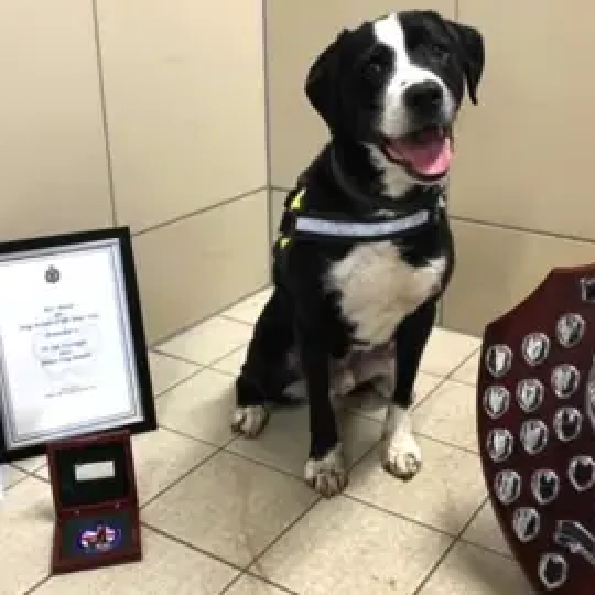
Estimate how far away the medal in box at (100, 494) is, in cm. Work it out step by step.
Edges: (89, 435), (98, 567)
Actual size ≈ 18.8 cm
Size in pixels = √((98 − 89)² + (567 − 435)²) = 132 px
Focal length ≈ 870 px
Depth = focal length × actual size / size in pixels = 870 × 18.8 / 132 = 123.9 cm
